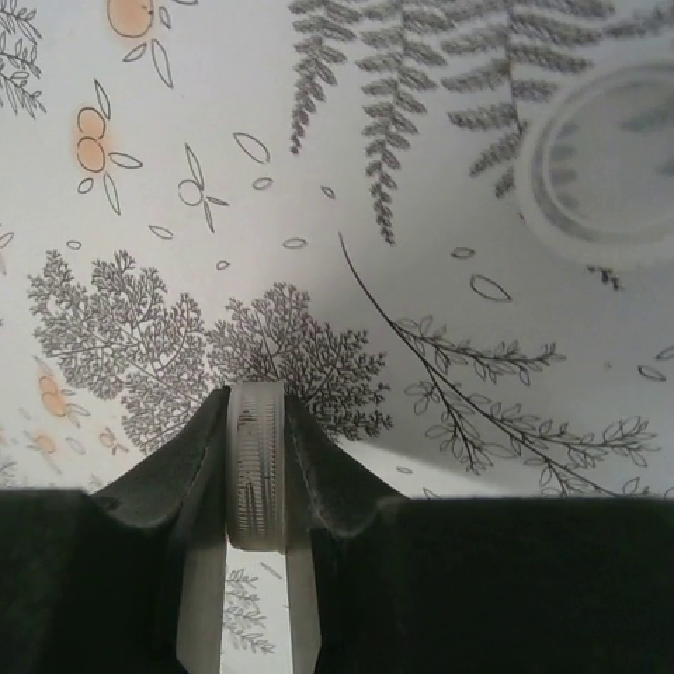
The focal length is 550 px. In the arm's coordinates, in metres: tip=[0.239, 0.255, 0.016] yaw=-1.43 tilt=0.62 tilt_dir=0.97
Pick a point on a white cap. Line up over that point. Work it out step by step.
White cap: pixel (257, 485)
Spot straight below the gripper: (264, 397)
Error right in the picture ≈ 0.015 m
Error up in the picture ≈ -0.001 m
Picture right, in the arm's axes = (cos(yaw), sin(yaw)) = (cos(-1.43), sin(-1.43)) = (0.140, -0.990)
Picture up, in the arm's axes = (-sin(yaw), cos(yaw)) = (0.990, 0.140)
Move = error right × picture right + error up × picture up = 0.015 × (0.140, -0.990) + (-0.001) × (0.990, 0.140) = (0.001, -0.015) m
New position = tip + move = (0.239, 0.255) + (0.001, -0.015) = (0.240, 0.240) m
Distance to move = √(0.001² + (-0.015)²) = 0.015 m
Lined up before the move (within 0.02 m)? 0.015 < 0.02, so yes
